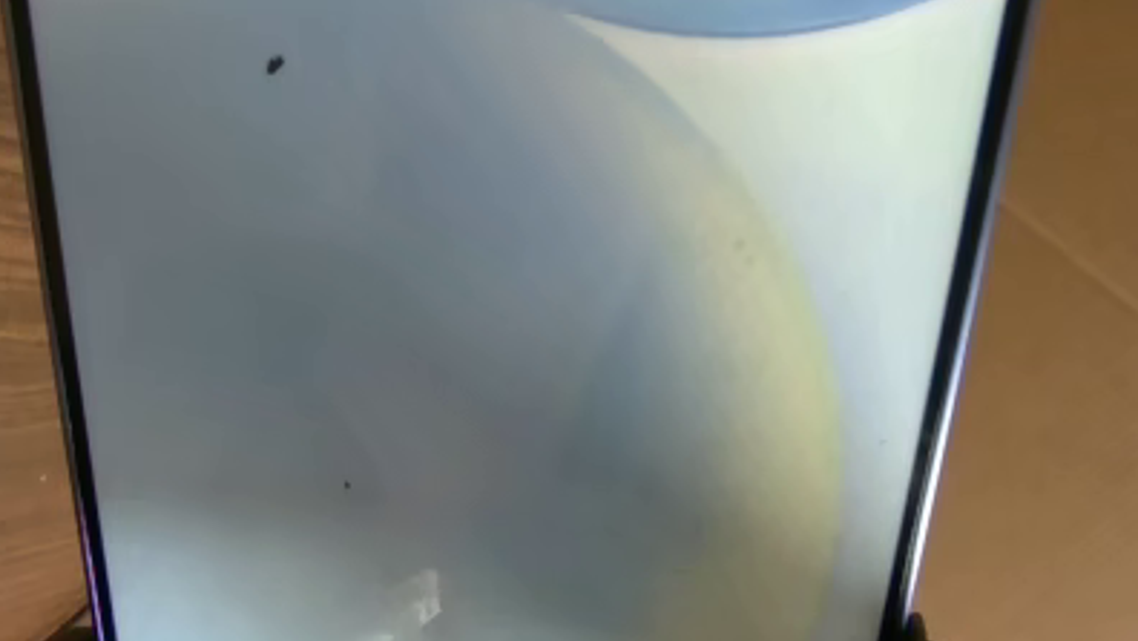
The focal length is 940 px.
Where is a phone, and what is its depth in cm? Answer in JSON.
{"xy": [515, 107], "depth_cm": 6.9}
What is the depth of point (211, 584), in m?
0.083
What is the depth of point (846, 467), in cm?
7.9
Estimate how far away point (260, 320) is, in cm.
7.4
